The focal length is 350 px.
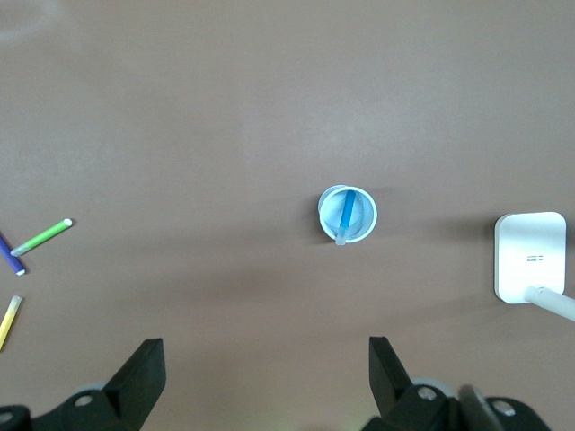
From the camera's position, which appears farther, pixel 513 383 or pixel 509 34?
pixel 513 383

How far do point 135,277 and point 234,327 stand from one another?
0.215 meters

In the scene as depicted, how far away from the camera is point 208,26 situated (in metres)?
0.608

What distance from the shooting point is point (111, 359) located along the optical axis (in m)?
0.696

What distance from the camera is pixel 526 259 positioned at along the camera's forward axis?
625 mm

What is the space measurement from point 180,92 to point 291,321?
47.3 centimetres

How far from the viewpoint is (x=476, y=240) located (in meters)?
0.640

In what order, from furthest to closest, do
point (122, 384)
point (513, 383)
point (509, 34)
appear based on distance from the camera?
1. point (513, 383)
2. point (509, 34)
3. point (122, 384)

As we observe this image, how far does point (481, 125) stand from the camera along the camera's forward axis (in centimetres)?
61.4

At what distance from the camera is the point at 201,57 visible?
61.5 cm

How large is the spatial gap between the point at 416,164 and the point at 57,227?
67.3 centimetres

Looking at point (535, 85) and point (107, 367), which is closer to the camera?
point (535, 85)

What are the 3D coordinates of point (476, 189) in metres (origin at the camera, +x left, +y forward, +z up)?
(-0.340, 0.628, 0.051)

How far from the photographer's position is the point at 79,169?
0.648 meters

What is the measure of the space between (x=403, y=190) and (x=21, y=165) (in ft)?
2.353

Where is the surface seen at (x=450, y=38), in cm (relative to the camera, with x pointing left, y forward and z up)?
(-27.9, 59.7, 31.0)

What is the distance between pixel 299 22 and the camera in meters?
0.602

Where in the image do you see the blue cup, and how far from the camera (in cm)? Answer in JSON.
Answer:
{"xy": [363, 221], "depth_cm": 59.3}
